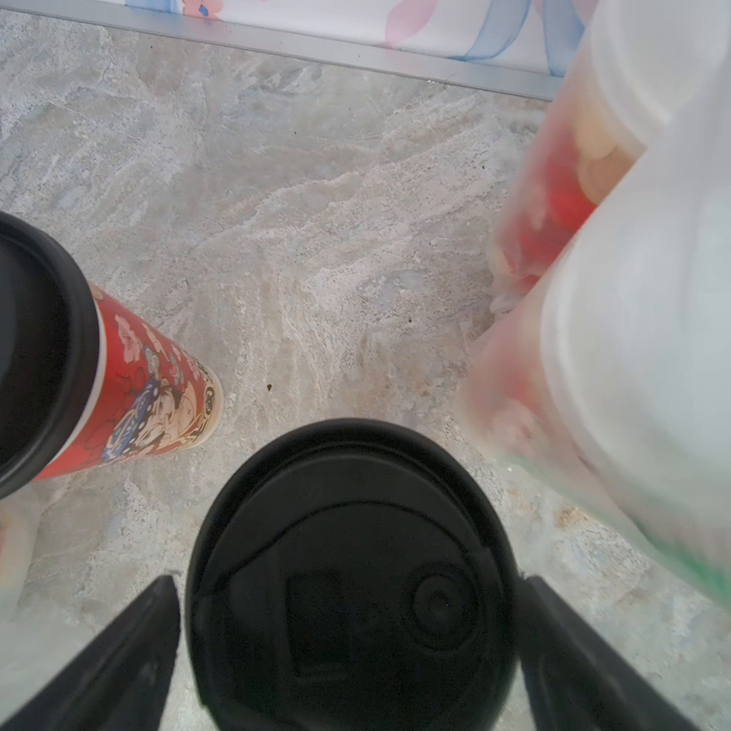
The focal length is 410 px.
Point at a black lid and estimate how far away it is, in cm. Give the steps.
Position in the image: (351, 582)
Edges: (189, 575), (515, 575)
Size in pixels = 515 − 189 = 326 px
Real size ≈ 8.1 cm
Distance from the camera = focal length × real size ÷ size in pixels = 410 × 8.1 ÷ 326 = 10.2 cm
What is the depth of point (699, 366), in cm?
8.0
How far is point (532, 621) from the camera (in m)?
0.09
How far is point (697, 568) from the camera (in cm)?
9.6
